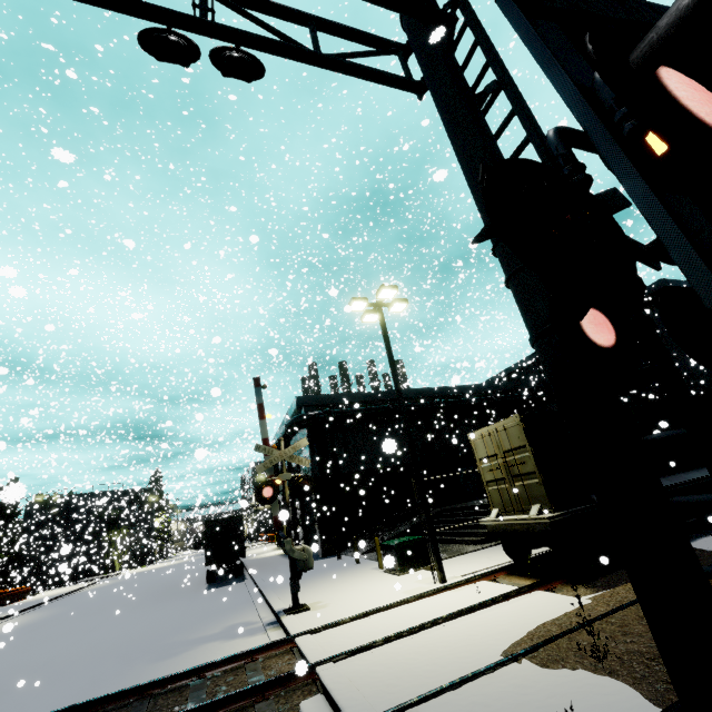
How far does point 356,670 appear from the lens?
6.00m

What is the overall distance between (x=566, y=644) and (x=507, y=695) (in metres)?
1.59

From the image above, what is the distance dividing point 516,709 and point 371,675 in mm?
2440

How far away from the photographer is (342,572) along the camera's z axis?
15.9 meters

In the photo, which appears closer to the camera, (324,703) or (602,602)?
(324,703)

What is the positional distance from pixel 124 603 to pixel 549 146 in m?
29.2

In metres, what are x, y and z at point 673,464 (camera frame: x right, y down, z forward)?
(7.10, 2.42, 7.95)

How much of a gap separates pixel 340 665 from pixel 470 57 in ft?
32.2

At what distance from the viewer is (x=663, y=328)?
31109 mm

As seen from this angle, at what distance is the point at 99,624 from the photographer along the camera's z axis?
16.1 m

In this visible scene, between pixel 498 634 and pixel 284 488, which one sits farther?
pixel 284 488

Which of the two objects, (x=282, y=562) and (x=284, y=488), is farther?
(x=282, y=562)

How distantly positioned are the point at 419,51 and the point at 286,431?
2436 centimetres

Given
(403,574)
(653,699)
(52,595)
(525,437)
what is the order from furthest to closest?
(52,595), (403,574), (525,437), (653,699)

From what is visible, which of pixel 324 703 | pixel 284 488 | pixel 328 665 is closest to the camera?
pixel 324 703

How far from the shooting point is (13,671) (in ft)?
36.3

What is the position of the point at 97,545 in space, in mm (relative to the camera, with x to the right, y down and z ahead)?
(-39575, 29022, 54469)

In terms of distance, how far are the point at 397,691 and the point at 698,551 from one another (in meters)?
9.25

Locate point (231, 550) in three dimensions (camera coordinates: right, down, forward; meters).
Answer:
(-7.40, 11.58, 21.23)

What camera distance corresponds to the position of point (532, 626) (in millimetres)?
6379

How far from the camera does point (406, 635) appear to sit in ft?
23.1

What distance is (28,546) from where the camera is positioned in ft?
174

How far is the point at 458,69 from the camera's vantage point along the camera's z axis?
4395mm
